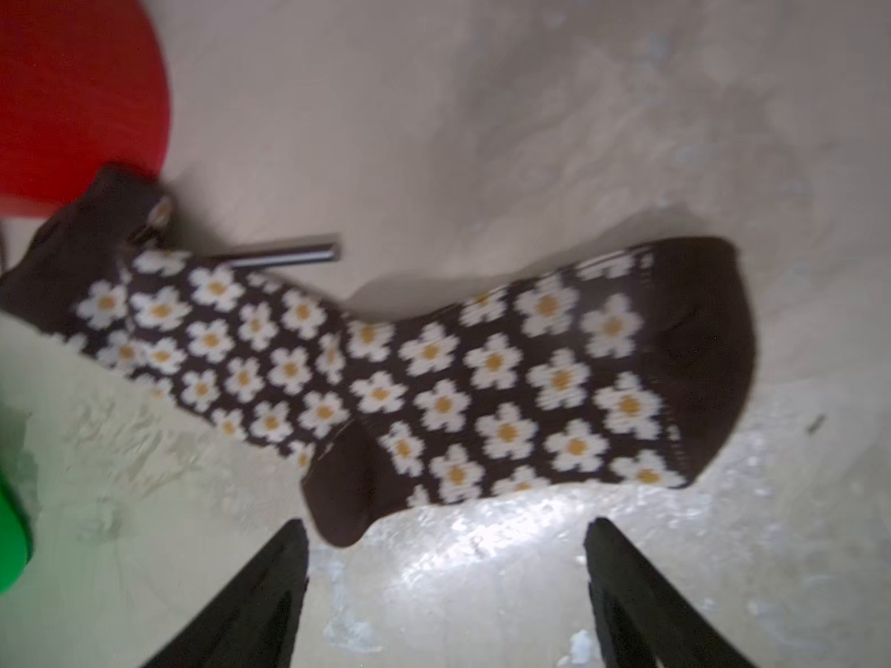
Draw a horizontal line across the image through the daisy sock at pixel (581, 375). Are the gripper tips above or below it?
The gripper tips appear below the daisy sock at pixel (581, 375) in the image.
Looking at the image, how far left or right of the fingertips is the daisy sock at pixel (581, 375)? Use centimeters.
Should be 4.9 centimeters right.
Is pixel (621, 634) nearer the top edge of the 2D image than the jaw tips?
No.
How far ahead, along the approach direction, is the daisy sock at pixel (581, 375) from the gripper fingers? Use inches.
It's 2.2 inches.
